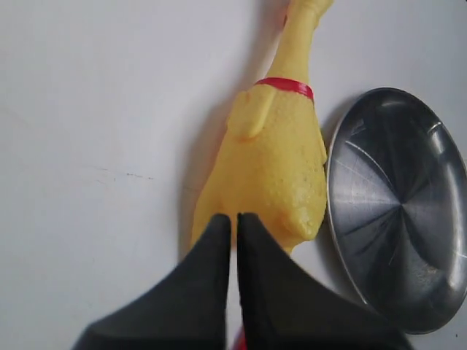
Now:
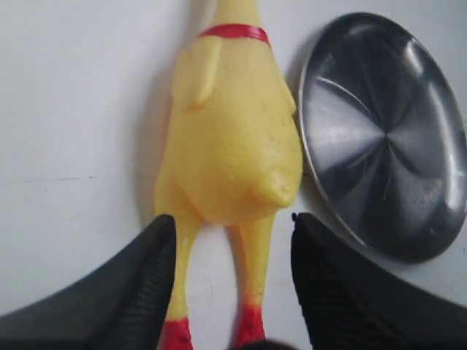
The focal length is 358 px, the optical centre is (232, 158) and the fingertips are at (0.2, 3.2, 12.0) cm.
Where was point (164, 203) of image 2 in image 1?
[203, 214]
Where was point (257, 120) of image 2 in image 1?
[296, 161]
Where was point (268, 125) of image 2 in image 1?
[304, 167]
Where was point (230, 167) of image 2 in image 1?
[268, 195]
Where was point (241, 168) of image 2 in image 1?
[276, 198]
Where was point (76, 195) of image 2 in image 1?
[135, 190]
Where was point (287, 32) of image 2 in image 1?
[327, 93]
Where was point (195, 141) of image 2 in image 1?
[241, 168]
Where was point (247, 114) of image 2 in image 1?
[288, 154]
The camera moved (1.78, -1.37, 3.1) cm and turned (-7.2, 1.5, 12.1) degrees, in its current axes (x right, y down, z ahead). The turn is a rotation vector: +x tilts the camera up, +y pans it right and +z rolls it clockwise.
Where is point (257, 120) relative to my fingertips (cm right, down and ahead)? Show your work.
In image 1: (296, 161)
Lens distortion: small
Corrected for the turn = (296, 161) rotated by (7.2, -1.5, -12.1) degrees = (281, 104)
Disparity in x = 281 - 257 = 24 px
Pixels from centre = 281 - 232 = 49 px
Depth = (focal length * move right - pixels from centre * move ahead) / disparity = (358 * 1.78 - 49 * 3.1) / 24 = (637.24 - 151.9) / 24 = 485.34 / 24 = 20.2 cm
Right of the camera = (x - centre x) * depth / focal length = (257 - 232) * 20.2 / 358 = 1.4 cm
Down from the camera = (y - centre y) * depth / focal length = (120 - 158) * 20.2 / 358 = -2.1 cm
Offset = (right, down, depth) - fingertips = (1.4, -2.1, 20.2) - (0.2, 3.2, 12.0) = (1.2, -5.3, 8.2) cm
Between the fingers? no
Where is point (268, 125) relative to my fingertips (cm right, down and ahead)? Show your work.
In image 1: (304, 167)
Lens distortion: small
Corrected for the turn = (304, 167) rotated by (7.2, -1.5, -12.1) degrees = (290, 108)
Disparity in x = 290 - 268 = 22 px
Pixels from centre = 290 - 232 = 58 px
Depth = (focal length * move right - pixels from centre * move ahead) / disparity = (358 * 1.78 - 58 * 3.1) / 22 = (637.24 - 179.8) / 22 = 457.44 / 22 = 20.8 cm
Right of the camera = (x - centre x) * depth / focal length = (268 - 232) * 20.8 / 358 = 2.1 cm
Down from the camera = (y - centre y) * depth / focal length = (125 - 158) * 20.8 / 358 = -1.9 cm
Offset = (right, down, depth) - fingertips = (2.1, -1.9, 20.8) - (0.2, 3.2, 12.0) = (1.9, -5.1, 8.8) cm
Between the fingers? no
